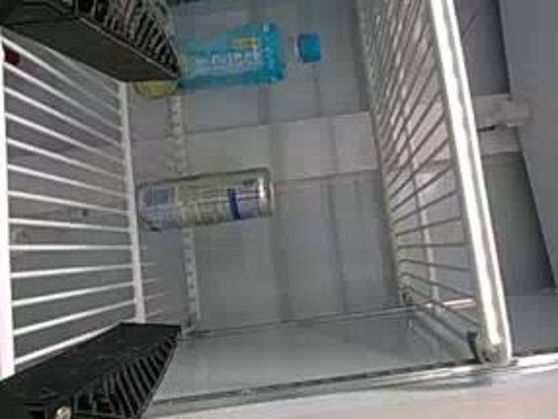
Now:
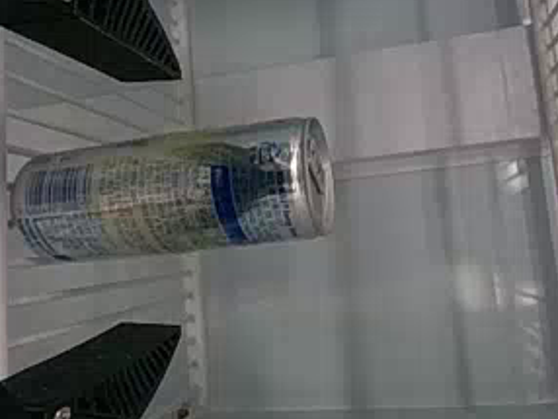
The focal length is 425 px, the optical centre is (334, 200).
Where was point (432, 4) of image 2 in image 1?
[323, 96]
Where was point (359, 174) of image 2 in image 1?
[287, 189]
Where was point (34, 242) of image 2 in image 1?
[145, 221]
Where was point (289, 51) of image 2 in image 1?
[244, 119]
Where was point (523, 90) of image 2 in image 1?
[369, 145]
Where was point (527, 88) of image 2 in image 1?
[371, 144]
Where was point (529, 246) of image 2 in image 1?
[374, 225]
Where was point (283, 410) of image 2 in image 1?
[246, 321]
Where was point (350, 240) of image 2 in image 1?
[281, 225]
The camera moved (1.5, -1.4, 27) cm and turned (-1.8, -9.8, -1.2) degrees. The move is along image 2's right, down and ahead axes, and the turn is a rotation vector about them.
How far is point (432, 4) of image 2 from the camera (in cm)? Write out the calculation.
Same point in image 1: (323, 96)
Lens distortion: small
Without the rotation = (323, 96) rotated by (1.8, 9.8, 1.2) degrees = (399, 81)
Disparity in y = 81 - 4 = 77 px
Pixels from centre = 81 - 200 = -119 px
Depth = (focal length * move down - pixels from centre * move ahead) / disparity = (425 * (-1.4) - (-119) * 27) / 77 = (-595 - (-3213)) / 77 = 2618 / 77 = 34.0 cm
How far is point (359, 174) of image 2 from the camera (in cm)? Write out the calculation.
Same point in image 1: (287, 189)
Lens distortion: small
Without the rotation = (287, 189) rotated by (1.8, 9.8, 1.2) degrees = (360, 175)
Disparity in x = 360 - 359 = 1 px, too small to triangulate
Estimated depth ≈ 32.5 cm
